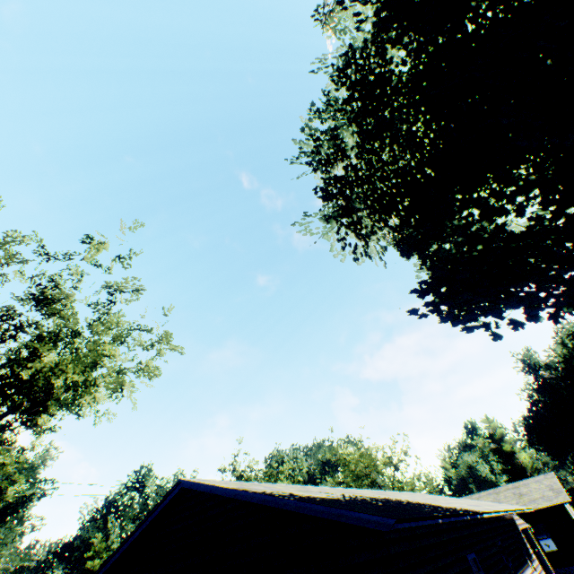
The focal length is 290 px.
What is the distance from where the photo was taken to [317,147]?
58.4 ft

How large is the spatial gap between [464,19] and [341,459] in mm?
81675

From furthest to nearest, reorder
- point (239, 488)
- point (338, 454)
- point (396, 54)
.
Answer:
point (338, 454)
point (396, 54)
point (239, 488)

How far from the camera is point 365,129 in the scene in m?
10.7

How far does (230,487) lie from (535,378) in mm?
89685

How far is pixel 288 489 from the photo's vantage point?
942 cm

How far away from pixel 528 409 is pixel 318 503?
269 ft

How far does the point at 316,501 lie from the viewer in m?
6.34

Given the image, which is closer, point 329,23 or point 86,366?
point 86,366

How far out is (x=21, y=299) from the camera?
1198 cm

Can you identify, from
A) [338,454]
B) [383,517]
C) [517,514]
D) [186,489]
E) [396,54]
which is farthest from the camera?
[338,454]

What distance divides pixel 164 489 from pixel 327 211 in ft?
281

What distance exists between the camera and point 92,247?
1220cm

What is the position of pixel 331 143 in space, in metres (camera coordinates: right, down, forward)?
(2.83, -9.17, 18.28)

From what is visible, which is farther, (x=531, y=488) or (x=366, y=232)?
(x=531, y=488)

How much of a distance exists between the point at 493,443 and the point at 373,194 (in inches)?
3473

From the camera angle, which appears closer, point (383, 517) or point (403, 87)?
point (383, 517)

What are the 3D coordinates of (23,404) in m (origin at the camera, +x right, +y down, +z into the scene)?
(-14.55, 6.52, 15.87)

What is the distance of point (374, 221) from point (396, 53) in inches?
429

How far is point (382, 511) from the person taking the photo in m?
5.84

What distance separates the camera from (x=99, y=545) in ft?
175

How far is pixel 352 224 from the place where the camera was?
1575 centimetres

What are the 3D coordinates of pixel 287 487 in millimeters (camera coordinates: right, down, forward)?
(16, 7214, 10328)
